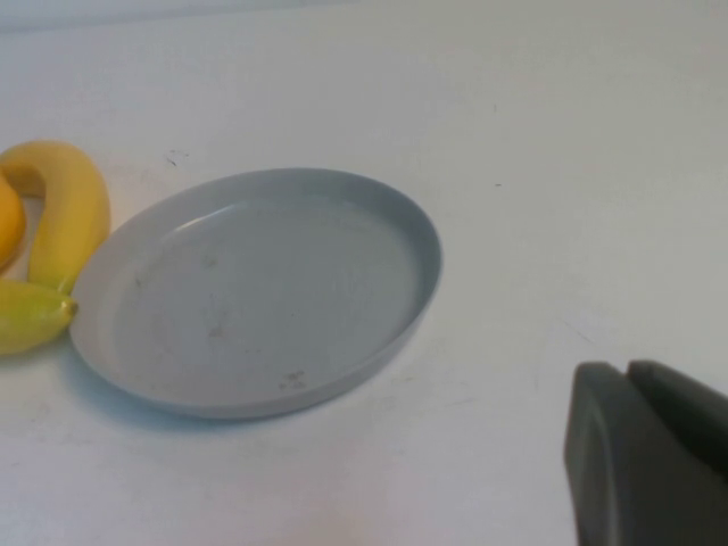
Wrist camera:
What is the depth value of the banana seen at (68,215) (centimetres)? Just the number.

38.1

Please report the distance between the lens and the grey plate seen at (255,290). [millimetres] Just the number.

365

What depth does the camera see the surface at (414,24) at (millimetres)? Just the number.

650

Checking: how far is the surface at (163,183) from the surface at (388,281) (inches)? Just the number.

7.6

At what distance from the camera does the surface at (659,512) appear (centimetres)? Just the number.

7.1

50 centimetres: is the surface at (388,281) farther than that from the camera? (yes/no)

No.

